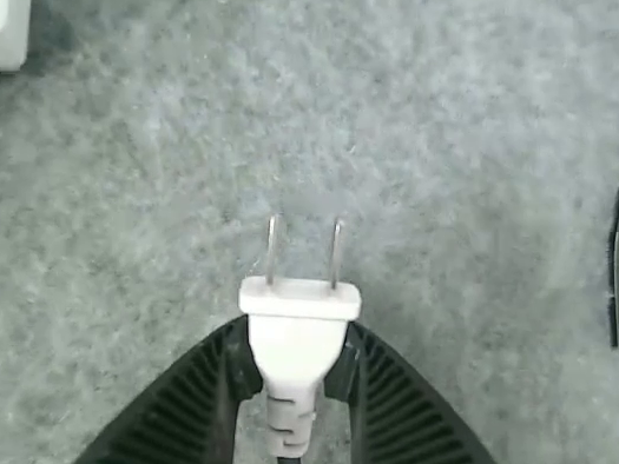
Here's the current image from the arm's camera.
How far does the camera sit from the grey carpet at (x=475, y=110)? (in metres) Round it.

0.18m

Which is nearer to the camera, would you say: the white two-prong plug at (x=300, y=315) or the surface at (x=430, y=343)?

the white two-prong plug at (x=300, y=315)

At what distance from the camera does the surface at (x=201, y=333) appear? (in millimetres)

157mm

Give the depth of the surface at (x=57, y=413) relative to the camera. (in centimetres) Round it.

15cm

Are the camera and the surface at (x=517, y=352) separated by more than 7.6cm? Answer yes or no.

yes

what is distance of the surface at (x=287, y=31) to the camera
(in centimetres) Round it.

17cm

